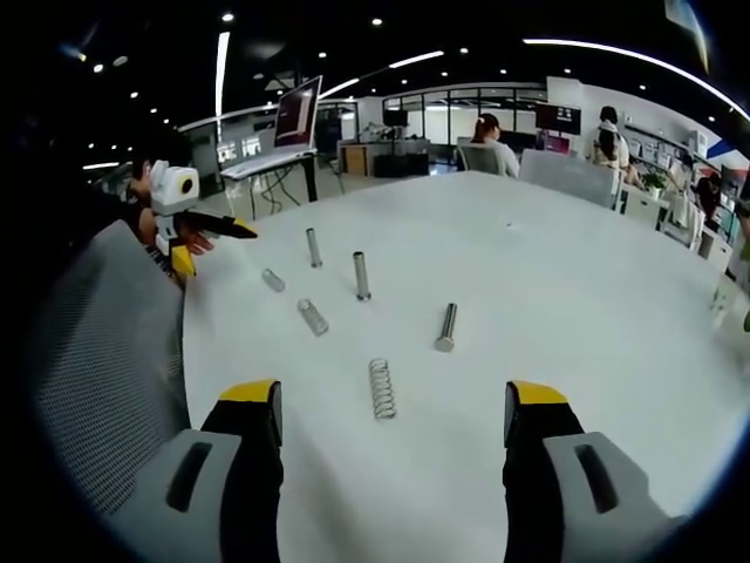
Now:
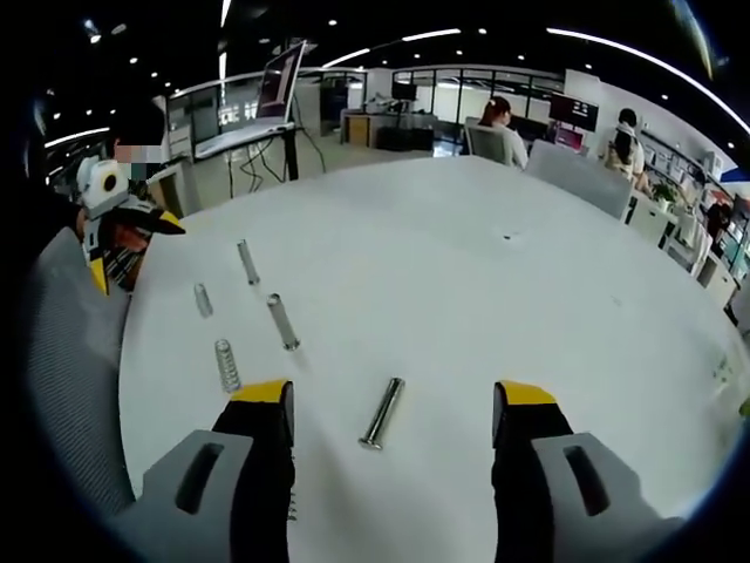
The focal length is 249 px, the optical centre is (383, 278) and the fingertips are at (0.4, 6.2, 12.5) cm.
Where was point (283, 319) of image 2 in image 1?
[362, 272]
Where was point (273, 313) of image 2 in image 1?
[356, 266]
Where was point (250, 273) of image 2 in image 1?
[314, 257]
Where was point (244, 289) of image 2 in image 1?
[308, 271]
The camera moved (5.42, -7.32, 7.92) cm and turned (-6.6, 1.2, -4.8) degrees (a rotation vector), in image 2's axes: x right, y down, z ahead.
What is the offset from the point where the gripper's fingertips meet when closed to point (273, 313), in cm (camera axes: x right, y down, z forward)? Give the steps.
In image 1: (356, 266)
Lens distortion: too large to triangulate
Depth by eye: about 17.5 cm
Right of the camera: about -8.4 cm
Down from the camera: about 2.7 cm
Offset = (right, down, depth) - fingertips = (-8.4, 2.7, 17.5) - (0.4, 6.2, 12.5) = (-8.8, -3.5, 5.0) cm
Would the fingertips close on that exact spot? no
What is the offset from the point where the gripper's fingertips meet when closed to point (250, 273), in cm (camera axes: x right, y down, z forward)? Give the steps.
In image 1: (314, 257)
Lens distortion: too large to triangulate
Depth by eye: about 26.0 cm
Right of the camera: about -15.5 cm
Down from the camera: about -0.5 cm
Offset = (right, down, depth) - fingertips = (-15.5, -0.5, 26.0) - (0.4, 6.2, 12.5) = (-15.9, -6.7, 13.5) cm
Would the fingertips close on that exact spot? no
